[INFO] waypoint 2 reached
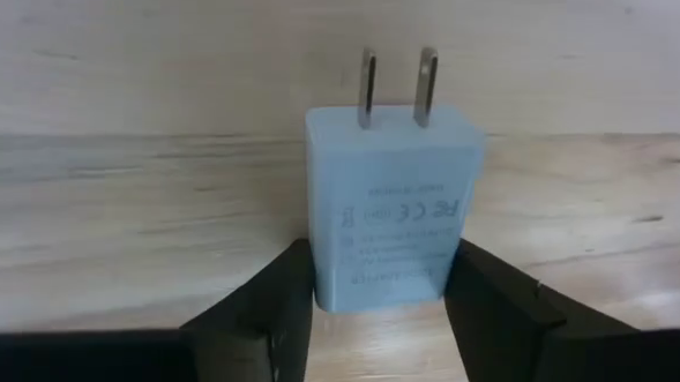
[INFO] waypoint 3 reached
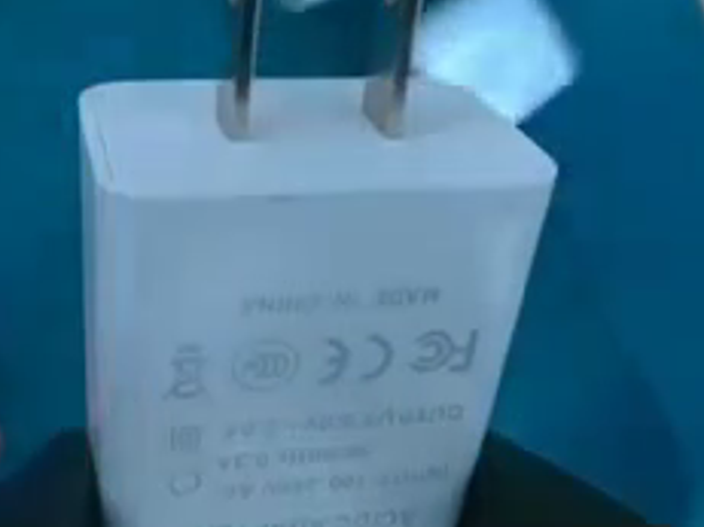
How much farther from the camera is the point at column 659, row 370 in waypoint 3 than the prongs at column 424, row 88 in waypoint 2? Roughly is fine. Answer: 188 mm
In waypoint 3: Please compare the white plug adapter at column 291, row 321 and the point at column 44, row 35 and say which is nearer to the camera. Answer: the white plug adapter at column 291, row 321
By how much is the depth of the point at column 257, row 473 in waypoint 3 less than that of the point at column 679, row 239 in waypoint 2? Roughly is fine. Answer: 52 mm
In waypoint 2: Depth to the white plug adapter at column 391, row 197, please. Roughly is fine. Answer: ~77 mm
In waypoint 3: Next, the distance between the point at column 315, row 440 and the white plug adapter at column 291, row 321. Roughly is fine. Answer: ~12 mm
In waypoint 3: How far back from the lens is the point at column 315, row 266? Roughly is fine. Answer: ~75 mm
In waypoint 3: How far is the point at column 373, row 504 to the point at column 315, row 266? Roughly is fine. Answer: ~26 mm
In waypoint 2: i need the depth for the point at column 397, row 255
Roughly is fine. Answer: ~85 mm
